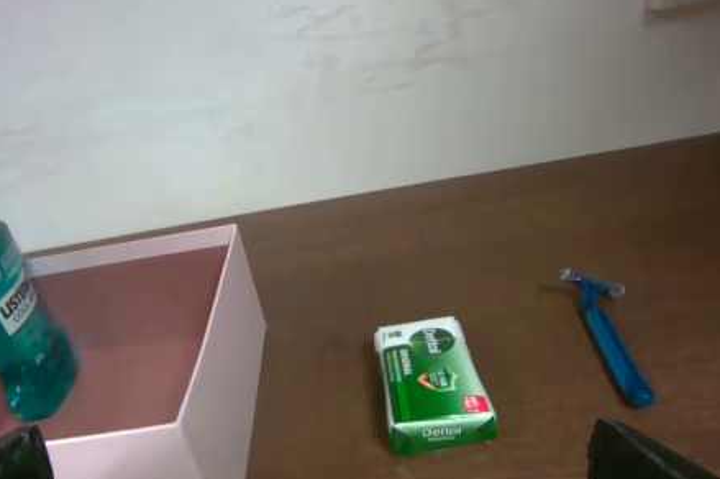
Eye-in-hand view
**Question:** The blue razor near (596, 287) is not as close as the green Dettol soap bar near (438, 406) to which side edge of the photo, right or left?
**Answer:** left

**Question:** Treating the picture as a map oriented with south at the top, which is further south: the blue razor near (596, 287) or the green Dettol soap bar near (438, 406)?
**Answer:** the blue razor

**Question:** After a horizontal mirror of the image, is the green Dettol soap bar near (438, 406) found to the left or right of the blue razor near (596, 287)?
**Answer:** right

